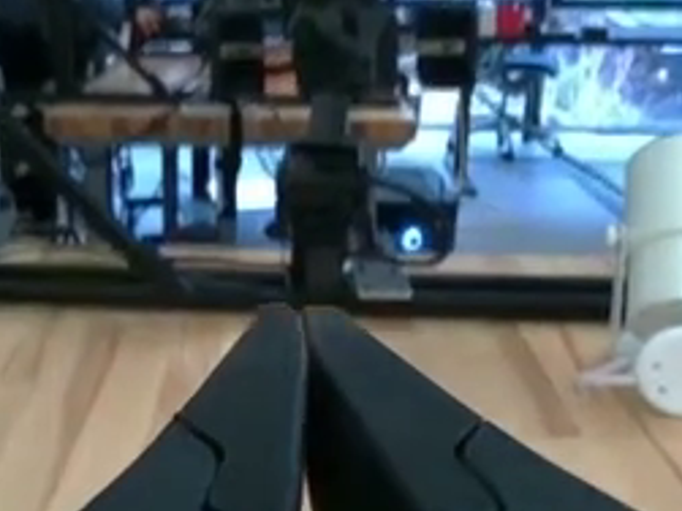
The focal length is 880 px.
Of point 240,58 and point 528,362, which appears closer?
point 240,58

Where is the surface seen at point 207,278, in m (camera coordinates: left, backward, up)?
(0.127, -0.832, -0.021)

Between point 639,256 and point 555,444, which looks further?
point 639,256

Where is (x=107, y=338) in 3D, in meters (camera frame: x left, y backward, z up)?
(0.202, -0.753, -0.071)

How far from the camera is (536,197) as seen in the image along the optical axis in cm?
382.0

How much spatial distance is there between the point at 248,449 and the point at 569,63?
176.38 inches

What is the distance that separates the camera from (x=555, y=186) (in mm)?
4032

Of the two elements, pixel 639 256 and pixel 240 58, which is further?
pixel 639 256

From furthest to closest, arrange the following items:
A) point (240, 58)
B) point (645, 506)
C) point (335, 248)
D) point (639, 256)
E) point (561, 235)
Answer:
point (561, 235) → point (335, 248) → point (639, 256) → point (240, 58) → point (645, 506)

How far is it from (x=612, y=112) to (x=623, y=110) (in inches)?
1.98

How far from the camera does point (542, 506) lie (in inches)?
2.52

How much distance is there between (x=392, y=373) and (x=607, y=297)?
80.5 cm

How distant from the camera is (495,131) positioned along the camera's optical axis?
14.436 ft

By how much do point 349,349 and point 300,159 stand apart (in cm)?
68.4

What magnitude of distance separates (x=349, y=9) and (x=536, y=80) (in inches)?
152.91

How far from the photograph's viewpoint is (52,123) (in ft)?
5.646

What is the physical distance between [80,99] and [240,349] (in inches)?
72.90

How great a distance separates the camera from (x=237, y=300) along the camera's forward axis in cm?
82.0

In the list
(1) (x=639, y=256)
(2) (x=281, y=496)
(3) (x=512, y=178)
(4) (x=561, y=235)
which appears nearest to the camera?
(2) (x=281, y=496)

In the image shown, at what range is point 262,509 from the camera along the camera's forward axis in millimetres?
62

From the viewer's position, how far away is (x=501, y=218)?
137.54 inches

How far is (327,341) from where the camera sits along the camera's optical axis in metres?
0.097

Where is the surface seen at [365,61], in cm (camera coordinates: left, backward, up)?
(-1.4, -55.1, 12.1)
